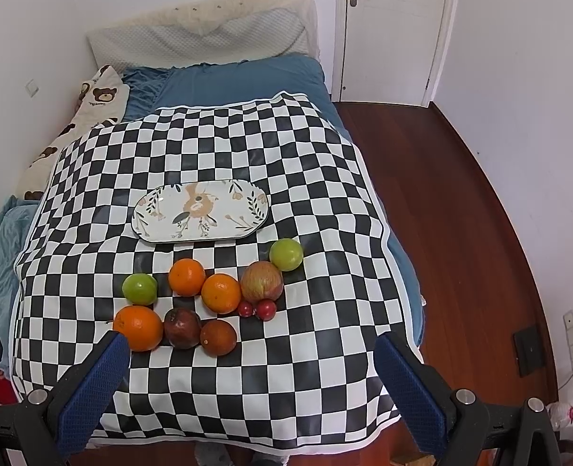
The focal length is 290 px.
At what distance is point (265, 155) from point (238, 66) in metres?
1.364

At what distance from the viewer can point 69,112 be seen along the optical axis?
135.1 cm

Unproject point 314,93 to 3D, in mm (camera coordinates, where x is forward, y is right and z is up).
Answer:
(1469, 166, 756)

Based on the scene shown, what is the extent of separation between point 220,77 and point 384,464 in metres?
2.186

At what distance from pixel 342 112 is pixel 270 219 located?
1.861 meters

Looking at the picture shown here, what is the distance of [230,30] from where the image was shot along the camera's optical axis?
1.575 meters

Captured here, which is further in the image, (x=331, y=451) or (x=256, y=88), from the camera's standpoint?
(x=256, y=88)

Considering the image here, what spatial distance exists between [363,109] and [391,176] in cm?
77.4

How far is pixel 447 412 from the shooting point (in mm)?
65

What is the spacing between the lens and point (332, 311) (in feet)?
1.454

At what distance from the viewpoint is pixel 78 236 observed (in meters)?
0.509

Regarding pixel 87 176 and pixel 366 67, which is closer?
pixel 87 176

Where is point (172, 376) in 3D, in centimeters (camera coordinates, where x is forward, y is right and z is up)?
(39.1, -17.3, -22.3)

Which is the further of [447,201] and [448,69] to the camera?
[448,69]

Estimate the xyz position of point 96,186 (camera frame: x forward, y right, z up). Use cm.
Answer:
(56.1, -42.8, 11.2)

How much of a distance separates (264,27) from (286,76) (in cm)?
44.4

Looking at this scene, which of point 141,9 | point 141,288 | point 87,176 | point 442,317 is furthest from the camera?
point 141,9

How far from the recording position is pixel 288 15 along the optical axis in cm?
152.0

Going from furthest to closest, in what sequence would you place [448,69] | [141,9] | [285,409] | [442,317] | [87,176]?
[448,69]
[141,9]
[442,317]
[87,176]
[285,409]

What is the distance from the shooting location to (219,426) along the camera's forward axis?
372 millimetres

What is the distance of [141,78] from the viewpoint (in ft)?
5.248

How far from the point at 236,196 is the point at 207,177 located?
0.090 m

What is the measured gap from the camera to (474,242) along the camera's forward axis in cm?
148.0
